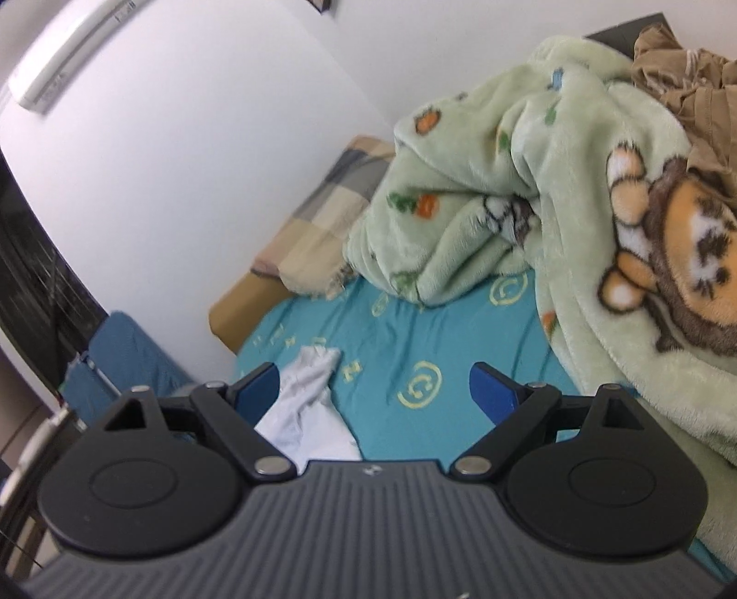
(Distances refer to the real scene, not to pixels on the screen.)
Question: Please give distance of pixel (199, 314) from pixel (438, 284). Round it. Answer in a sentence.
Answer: The real-world distance between pixel (199, 314) and pixel (438, 284) is approximately 47 inches.

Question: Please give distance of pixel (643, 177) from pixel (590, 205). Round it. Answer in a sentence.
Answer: The real-world distance between pixel (643, 177) and pixel (590, 205) is approximately 2 inches.

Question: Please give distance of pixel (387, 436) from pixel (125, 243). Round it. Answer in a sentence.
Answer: The real-world distance between pixel (387, 436) and pixel (125, 243) is approximately 56 inches.

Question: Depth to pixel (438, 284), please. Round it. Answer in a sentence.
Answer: Relative to the camera, pixel (438, 284) sits at a depth of 22 inches.

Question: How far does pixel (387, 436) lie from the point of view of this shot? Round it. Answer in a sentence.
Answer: Along the camera's viewing axis, pixel (387, 436) is 17 inches out.

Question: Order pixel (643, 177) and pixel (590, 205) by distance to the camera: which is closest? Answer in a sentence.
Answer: Pixel (643, 177) and pixel (590, 205) differ in depth, and the closer of them is pixel (643, 177).

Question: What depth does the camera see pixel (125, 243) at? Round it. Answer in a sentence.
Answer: Looking through the camera, pixel (125, 243) is about 48 inches away.

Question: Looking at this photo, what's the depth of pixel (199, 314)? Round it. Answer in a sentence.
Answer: The range from the camera to pixel (199, 314) is 54 inches.

